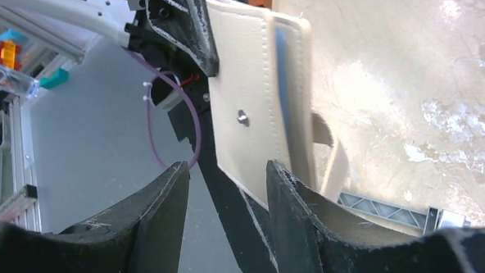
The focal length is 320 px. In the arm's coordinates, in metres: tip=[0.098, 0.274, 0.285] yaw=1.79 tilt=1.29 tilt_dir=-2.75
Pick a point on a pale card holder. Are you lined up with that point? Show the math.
Pale card holder: pixel (265, 120)
Going straight down, the gripper lands at: (245, 175)
Error right in the picture ≈ 0.026 m
Error up in the picture ≈ 0.015 m
Picture right, in the arm's axes = (cos(yaw), sin(yaw)) = (cos(1.79), sin(1.79)) = (-0.217, 0.976)
Picture up, in the arm's axes = (-sin(yaw), cos(yaw)) = (-0.976, -0.217)
Move = error right · picture right + error up · picture up = 0.026 · (-0.217, 0.976) + 0.015 · (-0.976, -0.217) = (-0.020, 0.022) m
New position = tip + move = (0.098, 0.274) + (-0.020, 0.022) = (0.078, 0.296) m
Distance to move = √((-0.020)² + 0.022²) = 0.030 m
Lined up (within 0.02 m)? 0.030 ≥ 0.02, so no
